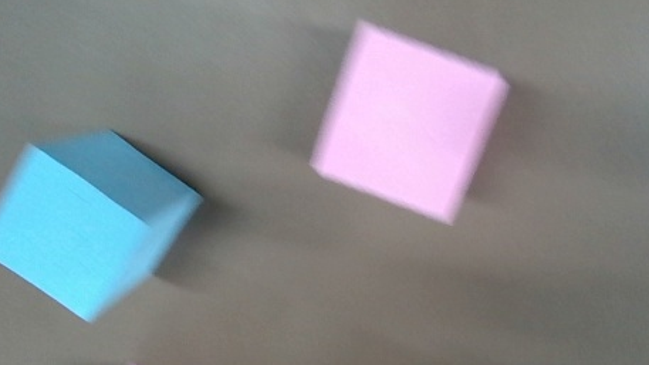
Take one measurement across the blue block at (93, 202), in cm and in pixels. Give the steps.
Physical size: about 8.1 cm
Opposite edges: (37, 287), (131, 147)
Size in pixels = sqrt((131 - 37)^2 + (287 - 147)^2) = 169 px
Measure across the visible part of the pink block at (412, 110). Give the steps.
Physical size: about 6.3 cm
Opposite edges: (381, 196), (435, 49)
Size in pixels = sqrt((435 - 381)^2 + (196 - 49)^2) = 157 px
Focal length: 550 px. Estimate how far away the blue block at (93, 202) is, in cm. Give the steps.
Distance from the camera = focal length * physical size / size in pixels = 550 * 8.1 / 169 = 26.4 cm
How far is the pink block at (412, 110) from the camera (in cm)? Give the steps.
Distance from the camera = focal length * physical size / size in pixels = 550 * 6.3 / 157 = 22.1 cm
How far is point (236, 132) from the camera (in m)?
0.290
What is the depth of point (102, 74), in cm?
28.7
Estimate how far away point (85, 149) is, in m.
0.261
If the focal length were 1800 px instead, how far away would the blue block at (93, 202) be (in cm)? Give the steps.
Distance from the camera = focal length * physical size / size in pixels = 1800 * 8.1 / 169 = 86.3 cm
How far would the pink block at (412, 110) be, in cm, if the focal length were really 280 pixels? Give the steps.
Distance from the camera = focal length * physical size / size in pixels = 280 * 6.3 / 157 = 11.2 cm
